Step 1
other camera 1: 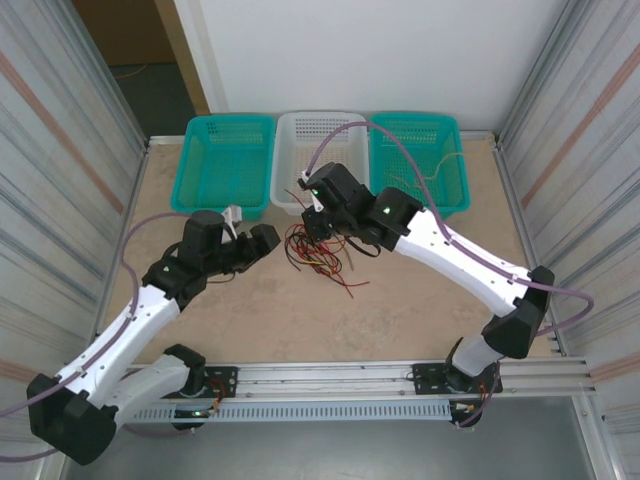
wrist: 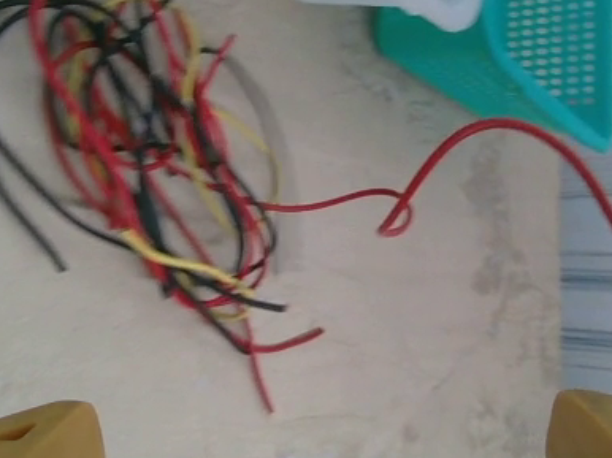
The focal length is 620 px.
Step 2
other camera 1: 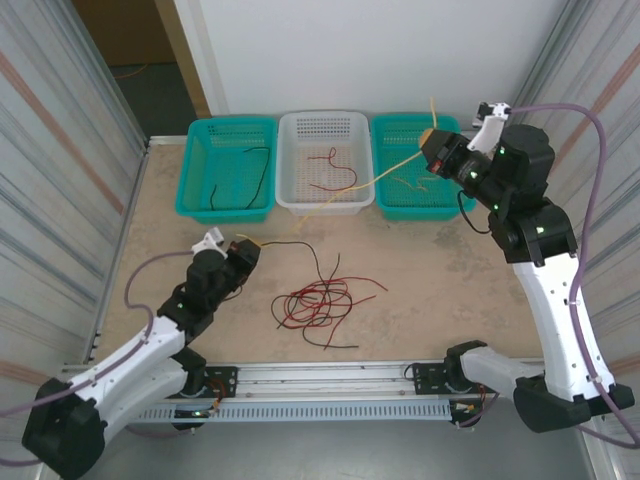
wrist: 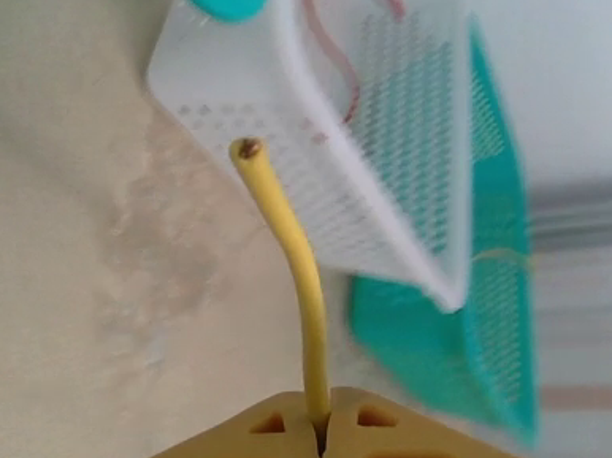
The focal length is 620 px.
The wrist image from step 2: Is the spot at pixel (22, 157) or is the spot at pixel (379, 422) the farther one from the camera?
the spot at pixel (22, 157)
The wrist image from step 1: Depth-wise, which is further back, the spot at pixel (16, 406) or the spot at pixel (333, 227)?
the spot at pixel (333, 227)
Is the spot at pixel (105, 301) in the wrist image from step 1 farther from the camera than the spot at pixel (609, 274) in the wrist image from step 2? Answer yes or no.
no
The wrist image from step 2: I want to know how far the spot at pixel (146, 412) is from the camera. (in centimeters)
28.7 centimetres
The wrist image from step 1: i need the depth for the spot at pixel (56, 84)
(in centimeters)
25.6 centimetres
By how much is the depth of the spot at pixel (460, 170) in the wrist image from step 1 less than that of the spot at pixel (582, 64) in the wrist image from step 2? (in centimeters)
19.3 centimetres
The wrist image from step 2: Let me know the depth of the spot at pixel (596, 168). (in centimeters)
90.1 centimetres
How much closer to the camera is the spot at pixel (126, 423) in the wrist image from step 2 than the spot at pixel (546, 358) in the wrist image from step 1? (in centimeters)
40.1 centimetres
